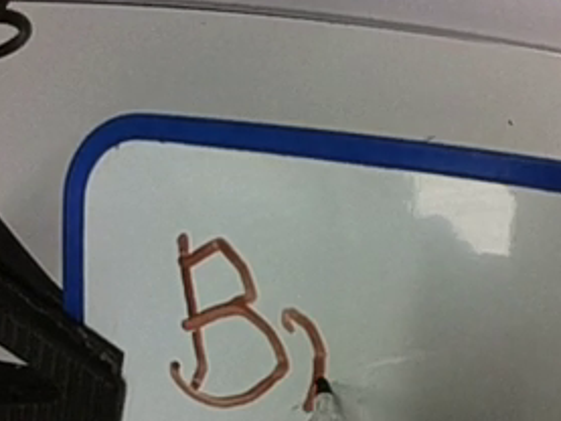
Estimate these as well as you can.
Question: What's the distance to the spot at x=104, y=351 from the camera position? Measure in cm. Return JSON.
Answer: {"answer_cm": 16}

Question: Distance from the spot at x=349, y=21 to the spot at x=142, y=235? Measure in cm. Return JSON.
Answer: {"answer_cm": 52}

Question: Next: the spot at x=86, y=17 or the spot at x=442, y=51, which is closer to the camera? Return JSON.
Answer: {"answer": "spot at x=442, y=51"}

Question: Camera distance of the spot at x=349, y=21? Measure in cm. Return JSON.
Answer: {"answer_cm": 63}

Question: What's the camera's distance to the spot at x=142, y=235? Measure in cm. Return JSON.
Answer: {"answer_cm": 16}

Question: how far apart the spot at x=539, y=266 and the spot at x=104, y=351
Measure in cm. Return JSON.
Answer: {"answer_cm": 10}

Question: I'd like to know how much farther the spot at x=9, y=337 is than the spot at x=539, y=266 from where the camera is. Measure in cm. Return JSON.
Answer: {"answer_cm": 3}

